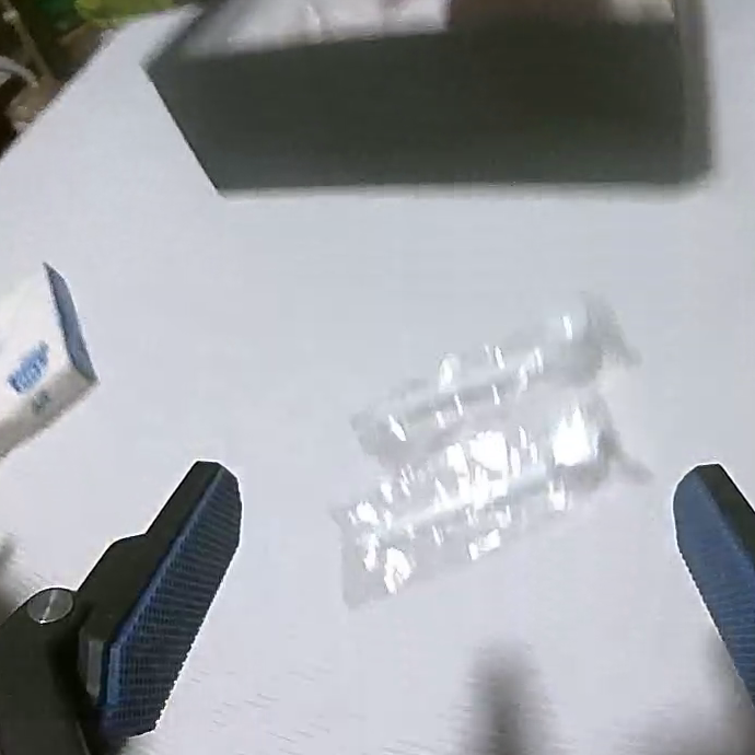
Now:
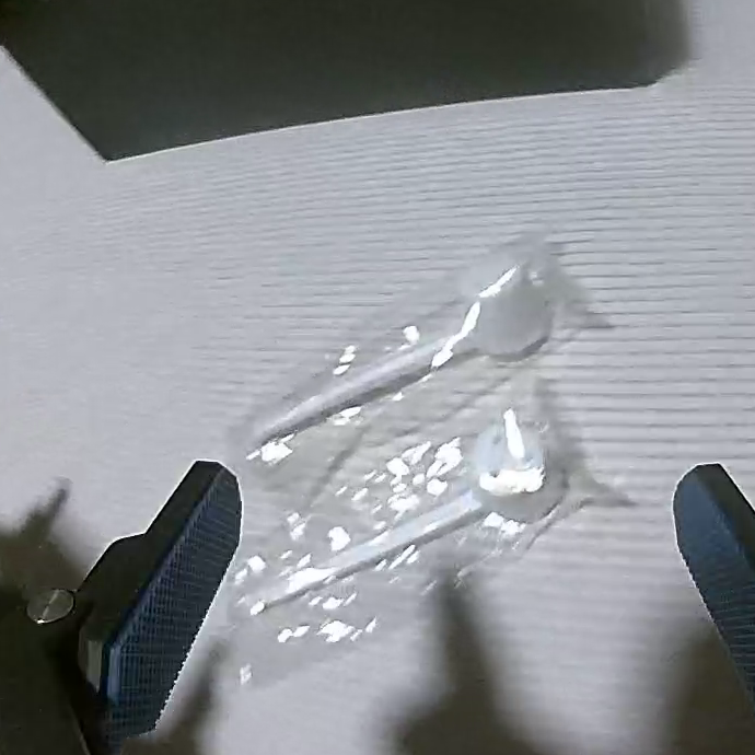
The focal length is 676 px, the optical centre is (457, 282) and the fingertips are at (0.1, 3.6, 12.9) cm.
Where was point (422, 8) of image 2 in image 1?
[519, 117]
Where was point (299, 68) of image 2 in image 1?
[410, 145]
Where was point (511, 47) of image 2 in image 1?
[580, 149]
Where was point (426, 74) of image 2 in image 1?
[503, 158]
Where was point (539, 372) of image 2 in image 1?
[593, 388]
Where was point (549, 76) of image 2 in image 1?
[603, 169]
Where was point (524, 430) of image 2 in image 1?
[586, 419]
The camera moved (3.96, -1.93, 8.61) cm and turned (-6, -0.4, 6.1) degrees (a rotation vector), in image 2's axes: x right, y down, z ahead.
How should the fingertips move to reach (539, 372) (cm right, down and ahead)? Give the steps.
Match in image 1: (593, 388)
Lens distortion: small
With the camera's turn undone = (593, 388) rotated by (6, 0.4, -6.1) degrees = (603, 302)
Shift in y = 302 − 372 = -70 px
Pixels from centre = 302 − 282 = 20 px
Depth = (focal length × move down − pixels from centre × move ahead) / shift = (676 × (-1.93) − 20 × 8.61) / (-70) = (-1304.68 − 172.2) / (-70) = -1476.88 / (-70) = 21.1 cm
Right of the camera = (x − centre x) × depth / focal length = (539 − 457) × 21.1 / 676 = 2.6 cm
Down from the camera = (y − centre y) × depth / focal length = (372 − 282) × 21.1 / 676 = 2.8 cm
Offset = (right, down, depth) − fingertips = (2.6, 2.8, 21.1) − (0.1, 3.6, 12.9) = (2.5, -0.8, 8.2) cm
Between the fingers? no
